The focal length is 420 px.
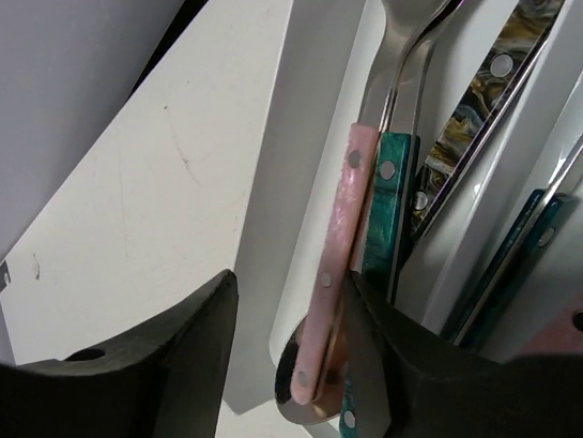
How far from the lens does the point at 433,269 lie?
143 mm

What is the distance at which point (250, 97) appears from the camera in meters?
0.21

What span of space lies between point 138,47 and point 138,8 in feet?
0.12

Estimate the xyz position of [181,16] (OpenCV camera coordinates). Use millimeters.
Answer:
(-70, -129, 274)

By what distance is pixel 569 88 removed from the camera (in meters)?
0.11

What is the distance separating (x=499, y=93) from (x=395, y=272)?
62mm

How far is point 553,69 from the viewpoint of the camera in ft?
0.33

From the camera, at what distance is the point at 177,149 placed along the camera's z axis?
0.873 feet

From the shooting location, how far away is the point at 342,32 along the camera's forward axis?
15.7 centimetres

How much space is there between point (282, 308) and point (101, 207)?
226mm

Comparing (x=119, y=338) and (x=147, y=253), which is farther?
(x=147, y=253)

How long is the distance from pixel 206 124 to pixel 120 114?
0.11m

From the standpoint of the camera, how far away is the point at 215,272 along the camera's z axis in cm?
25.3

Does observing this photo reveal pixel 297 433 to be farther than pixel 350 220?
Yes

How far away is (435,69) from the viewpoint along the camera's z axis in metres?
0.14

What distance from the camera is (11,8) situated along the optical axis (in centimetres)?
22.4

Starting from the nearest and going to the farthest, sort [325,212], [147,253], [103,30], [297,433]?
1. [325,212]
2. [297,433]
3. [103,30]
4. [147,253]

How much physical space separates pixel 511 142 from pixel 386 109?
46 mm

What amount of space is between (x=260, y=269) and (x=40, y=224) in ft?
1.36

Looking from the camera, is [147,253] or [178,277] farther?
[147,253]

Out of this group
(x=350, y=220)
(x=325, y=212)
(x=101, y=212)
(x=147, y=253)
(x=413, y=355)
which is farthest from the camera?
(x=101, y=212)

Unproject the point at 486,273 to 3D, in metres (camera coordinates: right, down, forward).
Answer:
(0.059, 0.017, 0.124)

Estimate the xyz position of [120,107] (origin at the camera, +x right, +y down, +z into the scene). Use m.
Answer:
(-0.138, -0.089, 0.345)
